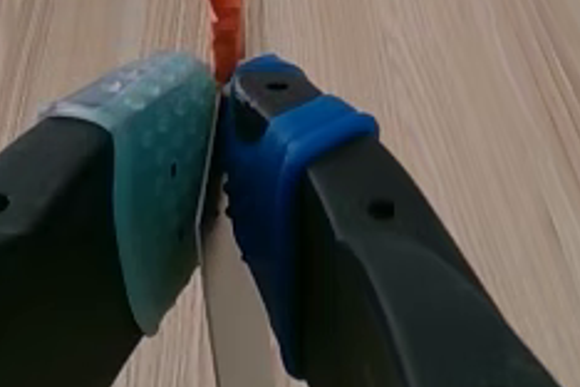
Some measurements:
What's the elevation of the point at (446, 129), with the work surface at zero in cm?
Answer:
Its height is 0.0 centimeters.
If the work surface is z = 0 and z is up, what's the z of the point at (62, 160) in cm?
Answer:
It's 31.2 centimeters up.
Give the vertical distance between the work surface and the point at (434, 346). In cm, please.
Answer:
It's 31.5 centimeters up.
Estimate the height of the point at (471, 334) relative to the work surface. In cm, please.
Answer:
Its height is 31.5 centimeters.
